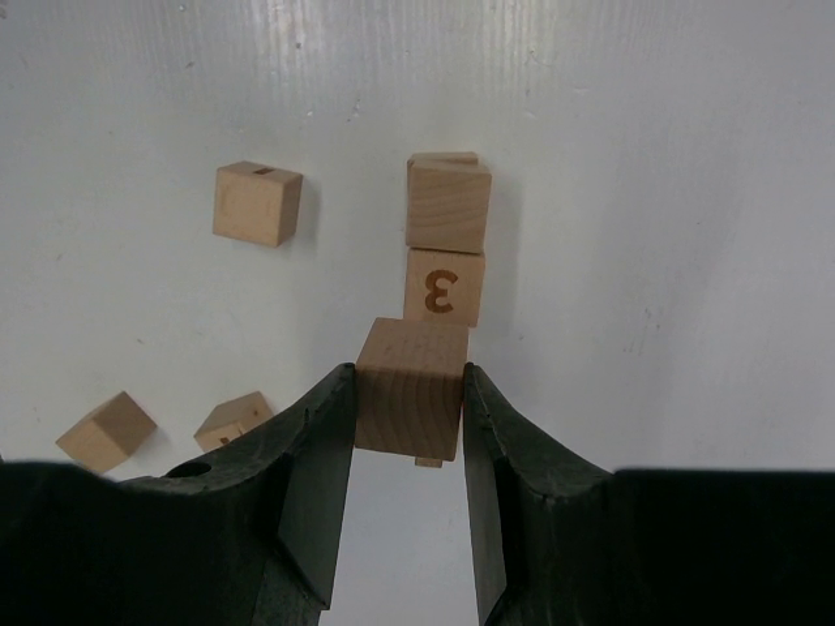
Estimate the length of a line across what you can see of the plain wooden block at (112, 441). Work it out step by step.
Actual span ≈ 3.1 cm
Edges: (88, 414), (127, 457)
Apparent span = √((127 − 88)² + (457 − 414)²) = 58 px
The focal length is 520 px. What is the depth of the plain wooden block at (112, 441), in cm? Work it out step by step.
Distance from the camera = focal length × actual span / apparent span = 520 × 3.1 / 58 = 27.8 cm
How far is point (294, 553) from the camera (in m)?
0.081
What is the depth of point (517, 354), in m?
0.277
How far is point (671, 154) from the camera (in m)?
0.234
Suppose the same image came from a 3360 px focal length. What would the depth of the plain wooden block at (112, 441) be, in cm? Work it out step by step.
Distance from the camera = focal length × actual span / apparent span = 3360 × 3.1 / 58 = 179.6 cm
